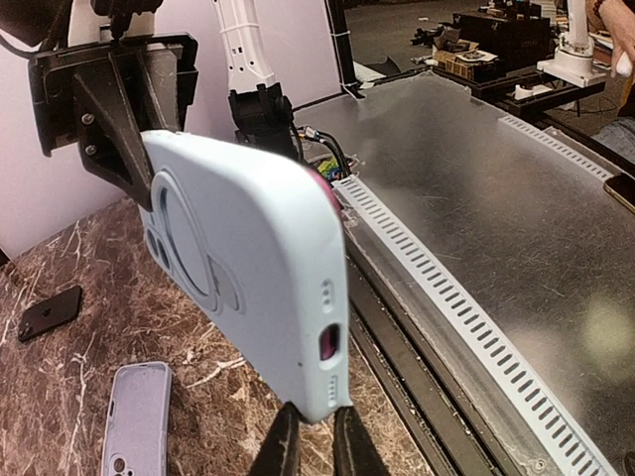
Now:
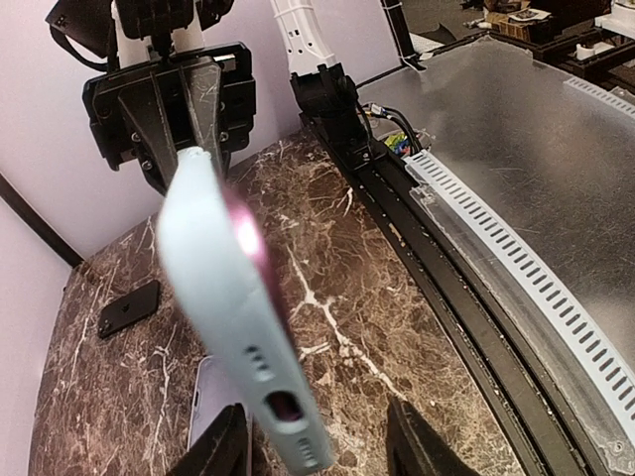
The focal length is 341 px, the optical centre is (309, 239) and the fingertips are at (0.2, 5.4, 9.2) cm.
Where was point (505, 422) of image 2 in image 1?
[422, 441]
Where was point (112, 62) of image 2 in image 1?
[57, 41]
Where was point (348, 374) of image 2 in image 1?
[263, 390]
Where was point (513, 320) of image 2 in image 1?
[430, 342]
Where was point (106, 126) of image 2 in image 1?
[51, 106]
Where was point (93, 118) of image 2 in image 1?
[39, 96]
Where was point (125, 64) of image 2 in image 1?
[73, 43]
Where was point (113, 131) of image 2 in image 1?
[55, 112]
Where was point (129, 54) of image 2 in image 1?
[81, 32]
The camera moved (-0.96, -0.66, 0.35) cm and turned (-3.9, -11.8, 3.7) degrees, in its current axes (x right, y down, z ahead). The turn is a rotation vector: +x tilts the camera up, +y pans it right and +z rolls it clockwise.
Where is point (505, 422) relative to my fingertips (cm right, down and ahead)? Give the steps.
In image 1: (422, 441)
Lens distortion: too large to triangulate
Estimated depth ≈ 21.8 cm
Right of the camera ≈ 16.0 cm
Down from the camera ≈ 15.0 cm
Offset = (right, down, depth) − fingertips = (16.0, 15.0, 21.8) − (0.2, 5.4, 9.2) = (15.8, 9.6, 12.6) cm
Would the fingertips close on that exact spot? no
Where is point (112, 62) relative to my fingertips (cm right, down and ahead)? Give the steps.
In image 1: (57, 41)
Lens distortion: too large to triangulate
Estimated depth ≈ 17.0 cm
Right of the camera ≈ -12.4 cm
Down from the camera ≈ -11.1 cm
Offset = (right, down, depth) − fingertips = (-12.4, -11.1, 17.0) − (0.2, 5.4, 9.2) = (-12.6, -16.5, 7.8) cm
Would the fingertips close on that exact spot? no
